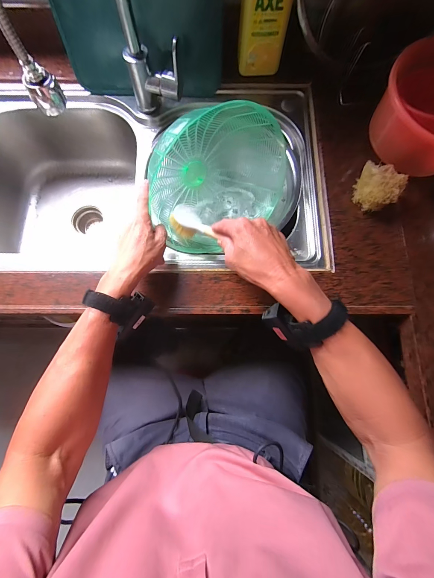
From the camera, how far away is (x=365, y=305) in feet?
1.54

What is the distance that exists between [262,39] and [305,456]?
0.77 m

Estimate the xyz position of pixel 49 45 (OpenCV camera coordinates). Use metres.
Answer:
(-0.416, -0.606, 0.677)

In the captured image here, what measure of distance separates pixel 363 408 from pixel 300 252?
0.30 metres

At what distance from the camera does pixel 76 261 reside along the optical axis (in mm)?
737

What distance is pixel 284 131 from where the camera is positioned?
0.59 m

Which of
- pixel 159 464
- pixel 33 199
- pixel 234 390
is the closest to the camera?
pixel 159 464

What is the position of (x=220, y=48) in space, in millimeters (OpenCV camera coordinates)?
(7, -469, 529)

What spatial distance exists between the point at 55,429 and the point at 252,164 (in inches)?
22.82

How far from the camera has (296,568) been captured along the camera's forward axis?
0.22 meters

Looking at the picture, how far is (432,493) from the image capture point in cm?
23.9

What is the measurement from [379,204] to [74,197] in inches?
29.03

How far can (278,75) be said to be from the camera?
1.919ft

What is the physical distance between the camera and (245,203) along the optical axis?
22.62 inches

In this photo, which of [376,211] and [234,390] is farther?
[234,390]

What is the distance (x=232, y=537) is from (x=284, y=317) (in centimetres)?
23.8

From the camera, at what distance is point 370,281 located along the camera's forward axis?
1.585 ft

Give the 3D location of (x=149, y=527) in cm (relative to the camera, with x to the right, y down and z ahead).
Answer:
(-6.7, 23.4, 26.8)

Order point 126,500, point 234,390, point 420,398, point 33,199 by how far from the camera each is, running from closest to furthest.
point 126,500
point 420,398
point 234,390
point 33,199

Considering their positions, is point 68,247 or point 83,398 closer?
point 83,398

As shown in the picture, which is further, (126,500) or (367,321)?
(367,321)

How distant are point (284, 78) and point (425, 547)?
2.480ft

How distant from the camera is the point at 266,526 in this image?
0.26 metres
